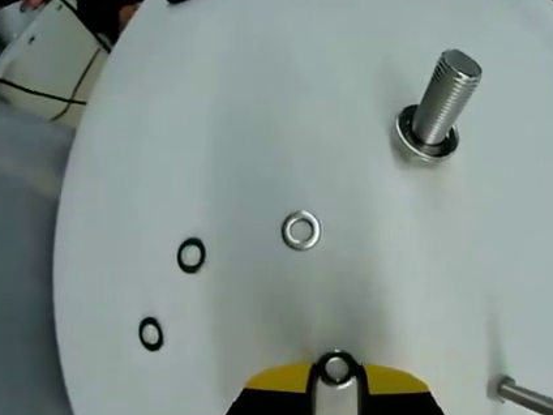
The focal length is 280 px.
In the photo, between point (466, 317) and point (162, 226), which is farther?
point (162, 226)

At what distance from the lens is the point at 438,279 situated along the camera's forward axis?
0.380 feet

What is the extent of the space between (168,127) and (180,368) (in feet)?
0.499

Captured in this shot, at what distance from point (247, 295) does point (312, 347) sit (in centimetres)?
4.1

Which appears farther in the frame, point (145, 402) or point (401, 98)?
point (401, 98)

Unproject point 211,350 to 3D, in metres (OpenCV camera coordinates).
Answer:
(-0.035, 0.070, 0.125)

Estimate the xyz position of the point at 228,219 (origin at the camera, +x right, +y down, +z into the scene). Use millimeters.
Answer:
(-25, 6, 147)

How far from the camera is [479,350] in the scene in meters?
0.098

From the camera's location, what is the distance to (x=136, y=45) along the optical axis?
0.803 ft

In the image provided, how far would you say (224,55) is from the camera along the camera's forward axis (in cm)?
19.8

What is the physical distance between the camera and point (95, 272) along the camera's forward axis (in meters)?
0.154

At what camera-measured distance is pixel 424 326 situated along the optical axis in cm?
11.0

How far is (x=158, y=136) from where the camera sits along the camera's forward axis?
0.179 meters

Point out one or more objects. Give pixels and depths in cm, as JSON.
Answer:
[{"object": "dark washer", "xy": [192, 256], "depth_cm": 14.4}, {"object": "seated washer", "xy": [406, 137], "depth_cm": 12.7}, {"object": "small bolt", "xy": [538, 401], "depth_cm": 5.4}, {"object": "large bolt", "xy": [440, 102], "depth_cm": 9.8}, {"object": "silver washer", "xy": [303, 229], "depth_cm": 13.7}, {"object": "outer washer", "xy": [150, 334], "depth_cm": 13.3}]

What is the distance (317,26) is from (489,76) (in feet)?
0.476

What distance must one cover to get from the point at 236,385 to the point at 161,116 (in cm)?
18.1

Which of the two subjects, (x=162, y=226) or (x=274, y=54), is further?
(x=274, y=54)

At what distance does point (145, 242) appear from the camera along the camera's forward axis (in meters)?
0.153
